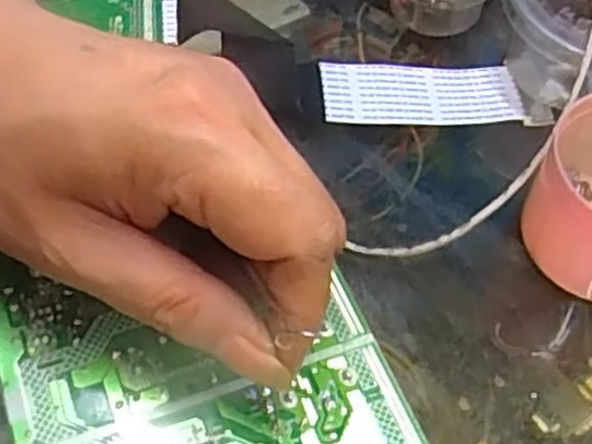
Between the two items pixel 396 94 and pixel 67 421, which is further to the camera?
pixel 396 94

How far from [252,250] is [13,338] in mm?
90

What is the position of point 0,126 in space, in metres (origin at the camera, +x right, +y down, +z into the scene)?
(-0.074, -0.024, 0.196)

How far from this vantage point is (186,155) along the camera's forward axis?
188 millimetres

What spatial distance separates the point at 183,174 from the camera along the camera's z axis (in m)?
0.19

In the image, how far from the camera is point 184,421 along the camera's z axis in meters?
0.23

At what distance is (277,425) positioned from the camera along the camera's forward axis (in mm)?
229

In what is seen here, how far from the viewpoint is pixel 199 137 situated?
0.619 feet

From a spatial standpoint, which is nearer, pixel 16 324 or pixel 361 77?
pixel 16 324

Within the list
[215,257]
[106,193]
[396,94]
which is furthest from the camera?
[396,94]

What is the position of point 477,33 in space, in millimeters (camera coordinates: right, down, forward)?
(102, -106, 434)

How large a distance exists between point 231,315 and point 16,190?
0.06 m

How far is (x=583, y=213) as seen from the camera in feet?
0.82

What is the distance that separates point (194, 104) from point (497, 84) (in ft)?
0.63

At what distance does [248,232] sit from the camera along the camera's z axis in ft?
0.63

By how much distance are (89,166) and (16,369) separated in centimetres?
7.8

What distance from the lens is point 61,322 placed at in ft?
0.79

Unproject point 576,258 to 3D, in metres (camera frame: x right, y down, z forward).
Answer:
(0.096, 0.013, 0.261)

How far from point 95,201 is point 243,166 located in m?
0.04

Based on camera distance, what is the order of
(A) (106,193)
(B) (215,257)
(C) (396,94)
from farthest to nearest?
(C) (396,94) > (B) (215,257) > (A) (106,193)

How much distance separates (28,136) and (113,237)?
0.03 meters

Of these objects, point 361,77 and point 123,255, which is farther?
point 361,77

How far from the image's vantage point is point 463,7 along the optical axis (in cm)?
34.9
